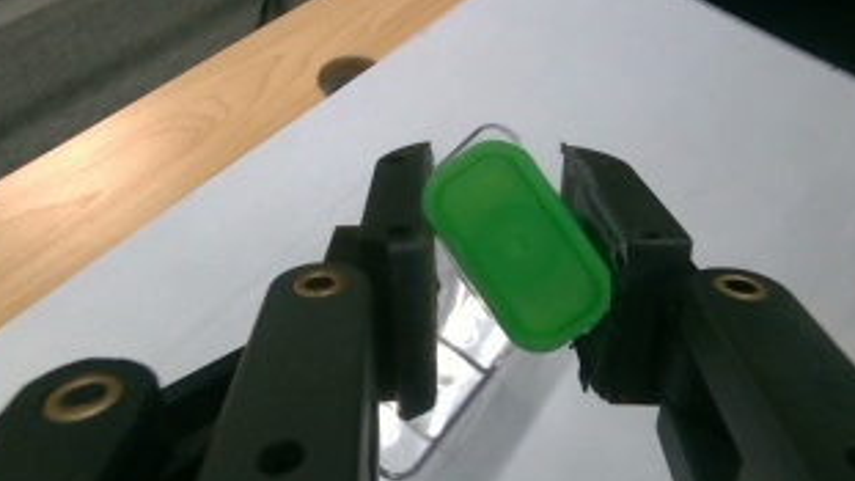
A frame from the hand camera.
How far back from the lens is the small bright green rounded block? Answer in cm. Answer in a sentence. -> The camera sees the small bright green rounded block at a depth of 8.7 cm.
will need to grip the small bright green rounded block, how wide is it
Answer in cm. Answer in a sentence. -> For the small bright green rounded block, the width is 1.8 cm.
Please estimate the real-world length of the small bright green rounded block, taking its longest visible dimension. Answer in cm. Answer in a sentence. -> The span of the small bright green rounded block along its longest direction is 3.1 cm.
